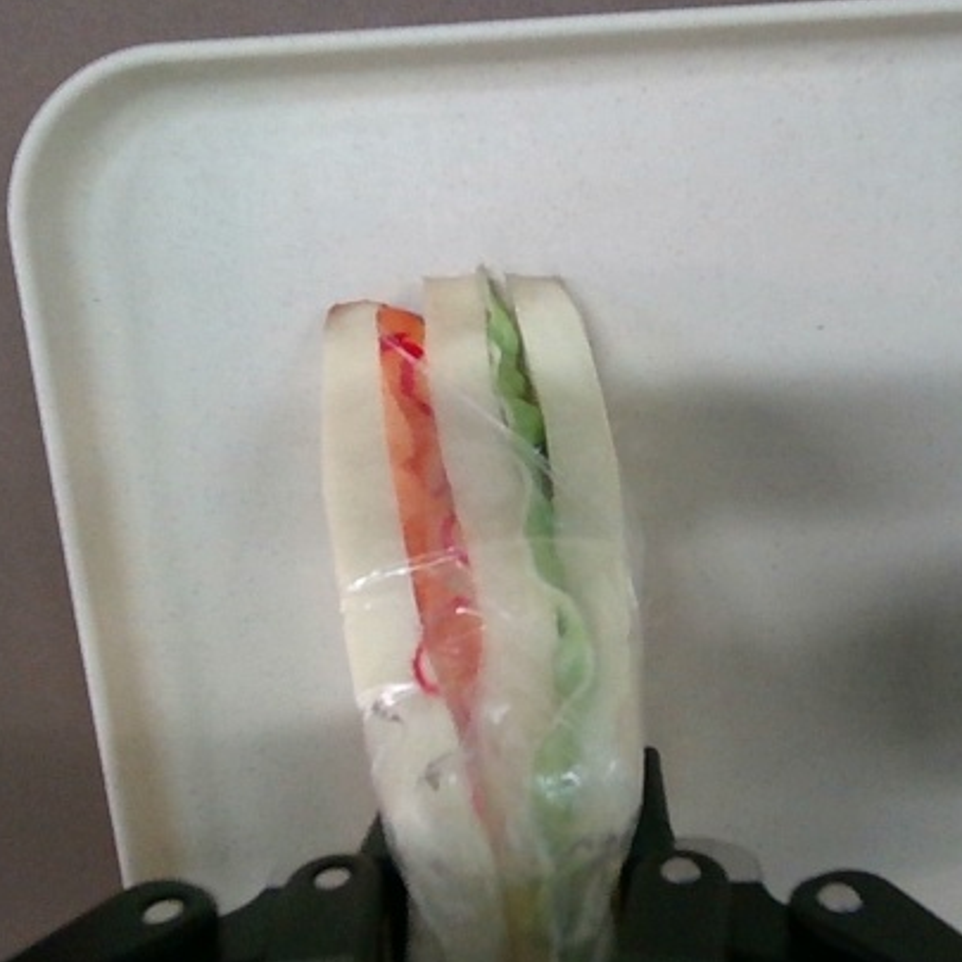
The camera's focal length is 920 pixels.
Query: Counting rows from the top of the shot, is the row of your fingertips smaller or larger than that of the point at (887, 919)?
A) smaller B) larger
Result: A
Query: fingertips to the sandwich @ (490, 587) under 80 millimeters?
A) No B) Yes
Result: B
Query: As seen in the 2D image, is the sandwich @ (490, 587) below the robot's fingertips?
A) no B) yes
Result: A
